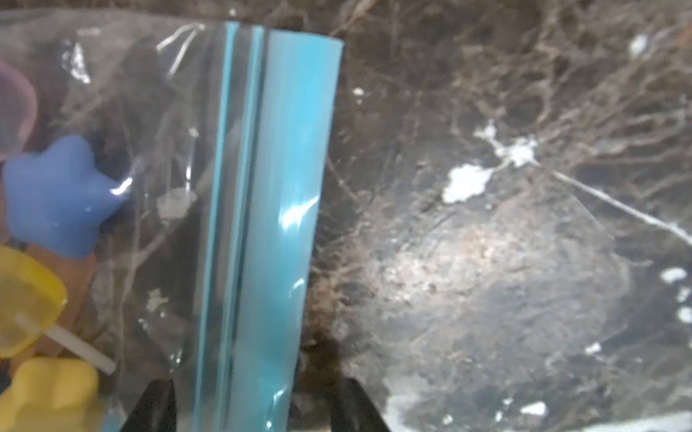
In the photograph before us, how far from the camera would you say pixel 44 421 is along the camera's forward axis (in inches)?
3.20

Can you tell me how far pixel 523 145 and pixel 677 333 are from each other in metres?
0.06

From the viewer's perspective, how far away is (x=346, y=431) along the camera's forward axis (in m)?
0.09

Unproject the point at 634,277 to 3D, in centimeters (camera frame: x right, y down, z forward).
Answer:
(6.2, 1.2, 10.9)

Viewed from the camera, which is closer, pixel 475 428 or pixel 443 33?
pixel 443 33

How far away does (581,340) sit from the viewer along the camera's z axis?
0.367 feet

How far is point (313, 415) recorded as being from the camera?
10.6 centimetres

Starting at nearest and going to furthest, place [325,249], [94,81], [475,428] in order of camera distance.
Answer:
[94,81]
[325,249]
[475,428]

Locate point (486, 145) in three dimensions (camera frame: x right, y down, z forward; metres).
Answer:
(0.028, -0.014, 0.093)

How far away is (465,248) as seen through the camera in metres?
0.10

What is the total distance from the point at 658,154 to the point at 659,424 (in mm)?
64

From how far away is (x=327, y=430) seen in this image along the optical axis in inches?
4.25

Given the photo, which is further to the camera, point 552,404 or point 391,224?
point 552,404

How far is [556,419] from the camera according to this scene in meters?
0.12

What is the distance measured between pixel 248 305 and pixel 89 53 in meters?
0.06

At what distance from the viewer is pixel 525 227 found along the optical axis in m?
0.10

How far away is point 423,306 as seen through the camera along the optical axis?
102mm

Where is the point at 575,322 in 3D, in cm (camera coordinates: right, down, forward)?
(5.0, 2.2, 11.0)

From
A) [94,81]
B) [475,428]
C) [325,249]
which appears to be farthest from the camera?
[475,428]

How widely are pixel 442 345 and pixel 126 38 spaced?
9.6 cm

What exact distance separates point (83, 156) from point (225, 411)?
6.7 centimetres

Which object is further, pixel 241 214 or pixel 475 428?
pixel 475 428
